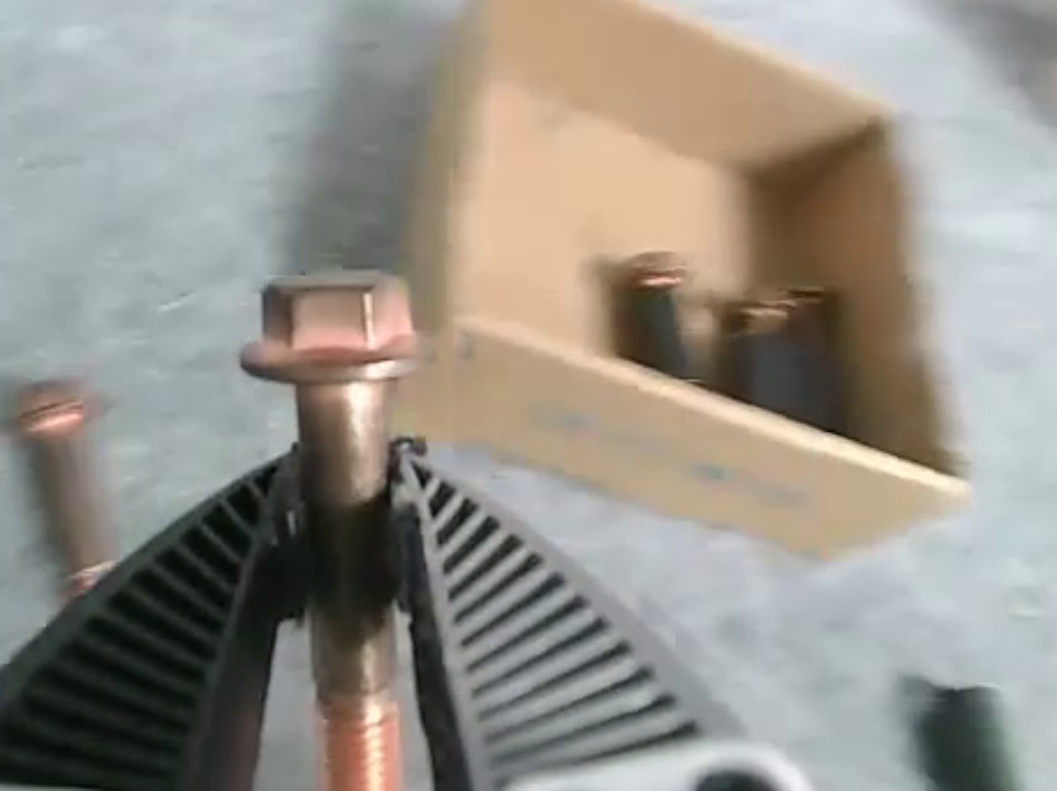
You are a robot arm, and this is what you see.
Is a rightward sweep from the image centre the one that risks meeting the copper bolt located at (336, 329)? no
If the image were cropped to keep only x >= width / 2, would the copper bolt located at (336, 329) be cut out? yes
